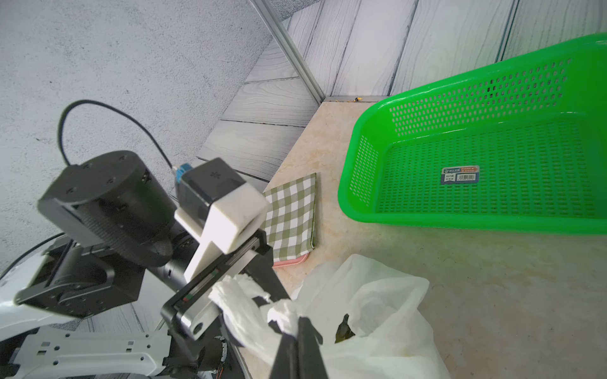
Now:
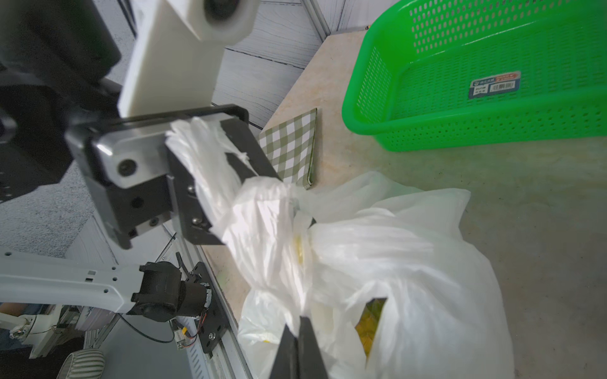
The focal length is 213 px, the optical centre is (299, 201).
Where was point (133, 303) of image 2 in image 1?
[163, 367]
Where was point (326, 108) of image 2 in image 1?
[324, 173]
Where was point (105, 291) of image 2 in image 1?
[141, 358]
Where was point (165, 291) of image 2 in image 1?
[188, 353]
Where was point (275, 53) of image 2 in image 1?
[278, 118]
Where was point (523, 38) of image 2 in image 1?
[479, 136]
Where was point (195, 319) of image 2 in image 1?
[212, 373]
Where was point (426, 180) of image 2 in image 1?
[411, 254]
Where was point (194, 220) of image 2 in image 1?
moved
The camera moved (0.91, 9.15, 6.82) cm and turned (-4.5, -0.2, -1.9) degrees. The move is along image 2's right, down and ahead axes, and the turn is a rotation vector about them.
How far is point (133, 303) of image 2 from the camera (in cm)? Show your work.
In image 1: (163, 367)
Lens distortion: small, but non-square pixels can throw off triangulation
Estimated depth ~ 34.7 cm
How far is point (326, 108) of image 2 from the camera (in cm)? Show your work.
In image 1: (324, 173)
Lens distortion: small, but non-square pixels can throw off triangulation
Estimated depth ~ 50.7 cm
